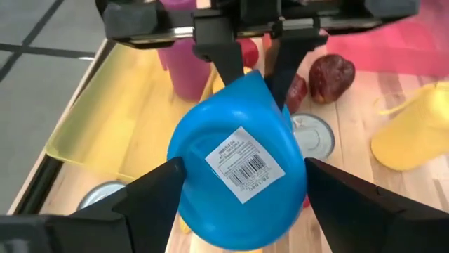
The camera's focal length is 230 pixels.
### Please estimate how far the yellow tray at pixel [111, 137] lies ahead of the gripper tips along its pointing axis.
9.3 in.

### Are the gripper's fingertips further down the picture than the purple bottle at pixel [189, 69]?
Yes.

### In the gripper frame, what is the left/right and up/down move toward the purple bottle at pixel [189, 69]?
2.6 in left, 0.8 in up.

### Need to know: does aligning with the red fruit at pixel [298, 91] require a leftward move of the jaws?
No.

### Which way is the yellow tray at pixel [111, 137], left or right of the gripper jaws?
Left.

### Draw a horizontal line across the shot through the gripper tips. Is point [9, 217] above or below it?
Below.

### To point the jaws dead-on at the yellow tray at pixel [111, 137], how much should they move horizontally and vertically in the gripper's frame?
7.6 in left, 3.2 in down.

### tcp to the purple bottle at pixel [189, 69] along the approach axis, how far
10.0 in.

